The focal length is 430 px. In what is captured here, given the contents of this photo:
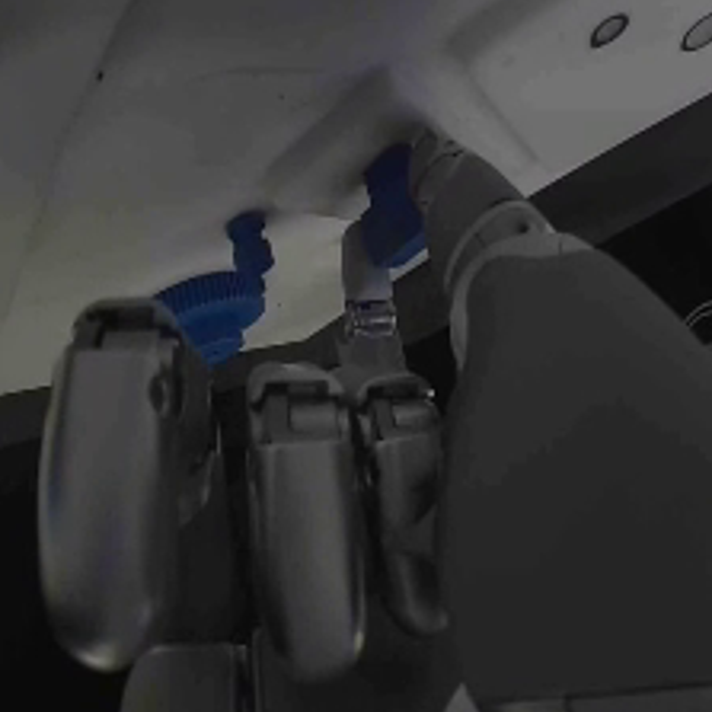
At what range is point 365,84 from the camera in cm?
10.6

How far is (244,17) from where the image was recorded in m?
0.075

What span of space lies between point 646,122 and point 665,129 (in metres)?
0.053

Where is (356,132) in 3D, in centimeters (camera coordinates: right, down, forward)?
(-0.2, -5.0, 11.4)

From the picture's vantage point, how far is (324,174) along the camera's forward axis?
128 millimetres

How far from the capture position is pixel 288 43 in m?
0.085

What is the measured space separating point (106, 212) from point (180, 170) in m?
0.024

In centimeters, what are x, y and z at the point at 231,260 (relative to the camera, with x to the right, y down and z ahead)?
(-5.3, -3.1, 17.7)

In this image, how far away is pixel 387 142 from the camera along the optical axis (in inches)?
4.94

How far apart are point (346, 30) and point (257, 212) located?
0.073m

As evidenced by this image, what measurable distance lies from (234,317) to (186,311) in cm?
2.6

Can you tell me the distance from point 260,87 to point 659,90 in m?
0.169

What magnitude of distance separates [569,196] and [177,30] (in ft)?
0.935

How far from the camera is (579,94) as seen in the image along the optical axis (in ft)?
0.422

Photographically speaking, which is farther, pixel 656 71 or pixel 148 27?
pixel 656 71

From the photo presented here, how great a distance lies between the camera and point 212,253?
165 millimetres

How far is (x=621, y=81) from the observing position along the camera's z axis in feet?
0.413

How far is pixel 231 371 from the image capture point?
382mm

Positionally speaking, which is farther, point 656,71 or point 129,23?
point 656,71

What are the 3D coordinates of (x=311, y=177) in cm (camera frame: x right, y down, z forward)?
(-1.5, -4.3, 12.8)
